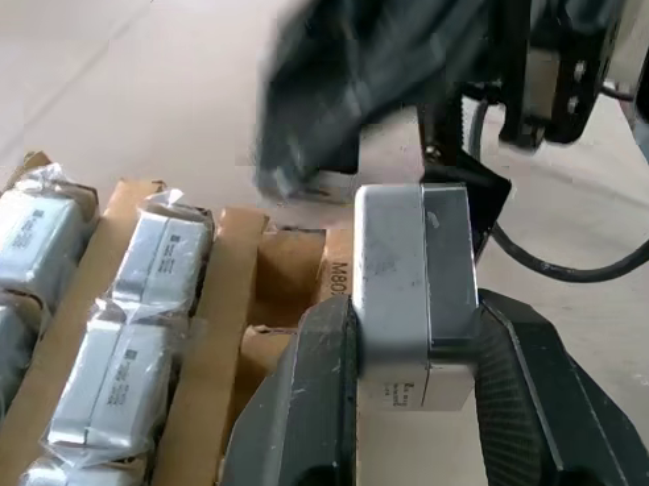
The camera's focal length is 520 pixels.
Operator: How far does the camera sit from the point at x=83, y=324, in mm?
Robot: Approximately 171 millimeters
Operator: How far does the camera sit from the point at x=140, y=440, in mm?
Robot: Approximately 139 millimeters
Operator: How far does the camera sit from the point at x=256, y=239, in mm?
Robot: Approximately 209 millimeters
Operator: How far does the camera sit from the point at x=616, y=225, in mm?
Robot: Approximately 305 millimeters
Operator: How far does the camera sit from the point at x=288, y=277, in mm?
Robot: Approximately 214 millimeters
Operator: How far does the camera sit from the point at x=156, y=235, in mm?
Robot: Approximately 188 millimeters
